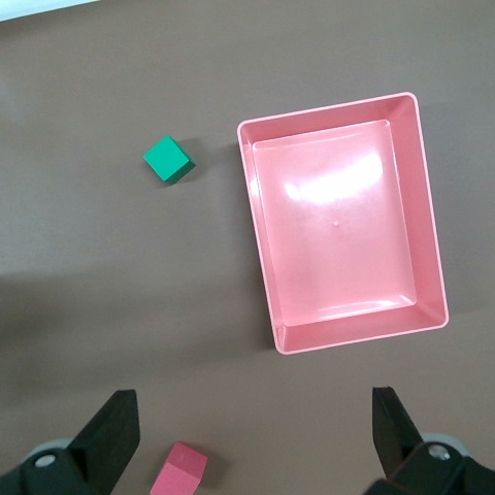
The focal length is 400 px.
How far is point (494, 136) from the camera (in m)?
0.62
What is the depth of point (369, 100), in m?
0.53
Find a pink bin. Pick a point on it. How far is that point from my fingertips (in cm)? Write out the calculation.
Where the fingertips would meet: at (255, 394), depth ≈ 16.4 cm
Pink bin: at (434, 268), depth ≈ 56.2 cm
Ahead = object depth − fingertip depth = 56.2 − 16.4 = 39.8 cm
Right of the fingertips ≈ 22.6 cm
Down from the fingertips ≈ -3.2 cm
Distance = √(ahead² + right² + down²) = √(39.8² + 22.6² + (-3.2)²) = 45.9 cm
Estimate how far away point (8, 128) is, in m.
0.63
